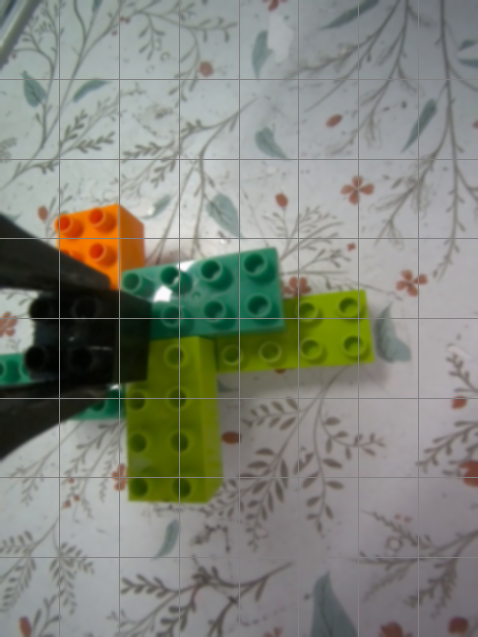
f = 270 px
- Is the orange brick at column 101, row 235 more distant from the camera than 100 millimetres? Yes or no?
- Yes.
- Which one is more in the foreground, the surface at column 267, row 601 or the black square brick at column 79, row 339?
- The black square brick at column 79, row 339, I think.
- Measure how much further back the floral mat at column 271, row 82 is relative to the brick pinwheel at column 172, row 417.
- The floral mat at column 271, row 82 sits 63 millimetres further back.
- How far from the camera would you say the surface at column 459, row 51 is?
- About 143 millimetres from the camera.
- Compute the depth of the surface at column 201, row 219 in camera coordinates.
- That's 161 millimetres.
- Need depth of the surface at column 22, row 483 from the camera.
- That's 158 millimetres.
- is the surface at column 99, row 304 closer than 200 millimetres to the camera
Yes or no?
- Yes.
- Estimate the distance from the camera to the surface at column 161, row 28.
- Roughly 190 millimetres.
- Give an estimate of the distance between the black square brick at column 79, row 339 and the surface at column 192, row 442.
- Roughly 52 millimetres in a straight line.
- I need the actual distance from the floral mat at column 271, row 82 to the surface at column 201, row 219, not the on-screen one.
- Straight line: 88 millimetres.
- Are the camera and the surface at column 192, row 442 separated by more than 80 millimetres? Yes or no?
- Yes.
